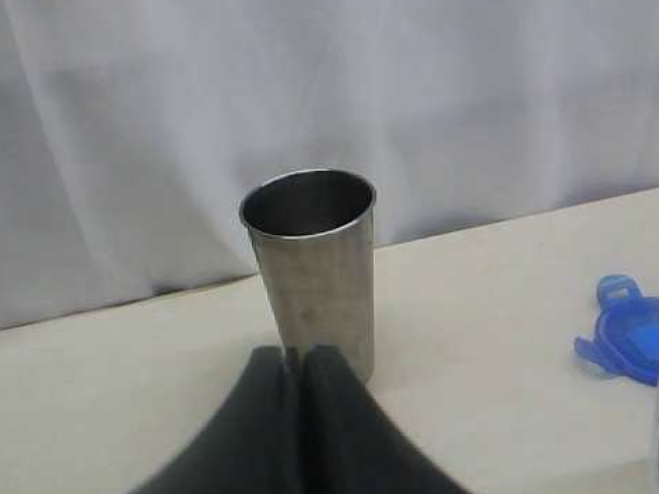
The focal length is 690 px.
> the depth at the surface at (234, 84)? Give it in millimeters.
The surface at (234, 84) sits about 552 mm away.
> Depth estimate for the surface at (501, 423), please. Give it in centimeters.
Roughly 46.7 cm.
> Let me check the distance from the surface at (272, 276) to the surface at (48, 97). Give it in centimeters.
23.2 cm or so.
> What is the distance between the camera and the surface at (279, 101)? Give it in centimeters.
Roughly 56.8 cm.
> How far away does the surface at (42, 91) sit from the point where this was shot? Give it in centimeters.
Around 51.7 cm.
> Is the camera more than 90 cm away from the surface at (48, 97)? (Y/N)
N
